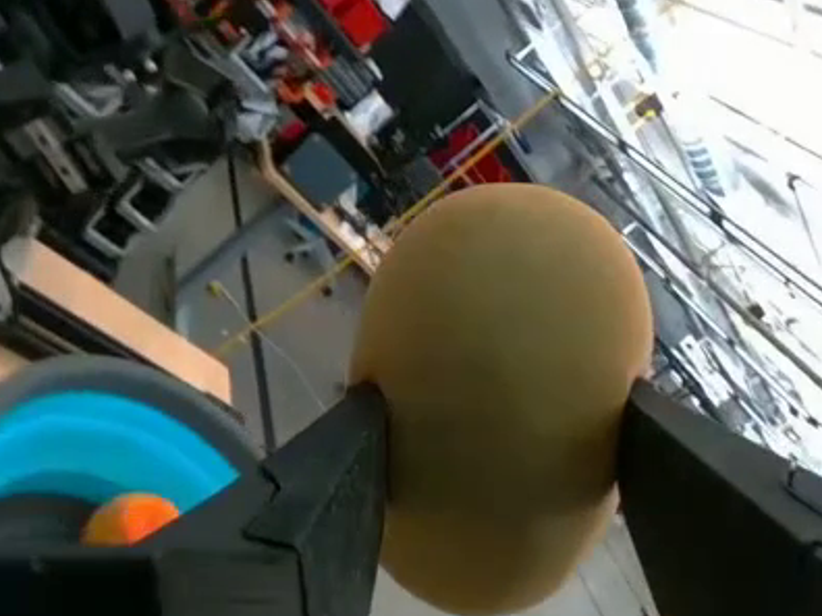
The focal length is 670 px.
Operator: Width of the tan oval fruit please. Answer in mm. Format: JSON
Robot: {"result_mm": 41}
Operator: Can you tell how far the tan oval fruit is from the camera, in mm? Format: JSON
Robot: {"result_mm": 94}
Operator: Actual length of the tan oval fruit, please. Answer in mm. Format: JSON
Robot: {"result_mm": 68}
